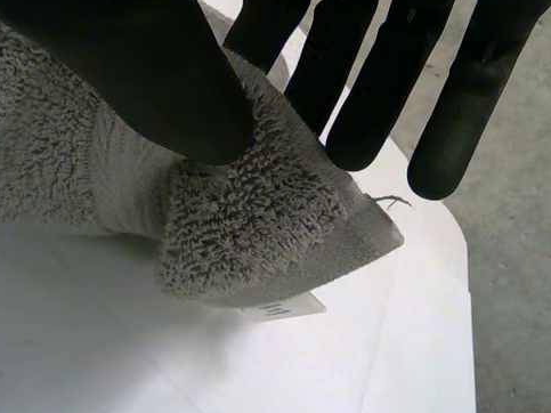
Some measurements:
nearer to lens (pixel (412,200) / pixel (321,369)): Pixel (321,369).
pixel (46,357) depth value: 17.6 cm.
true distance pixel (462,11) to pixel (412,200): 25.9 cm.
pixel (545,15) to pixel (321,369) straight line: 53.2 cm.
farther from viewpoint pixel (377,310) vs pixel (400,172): Pixel (400,172).
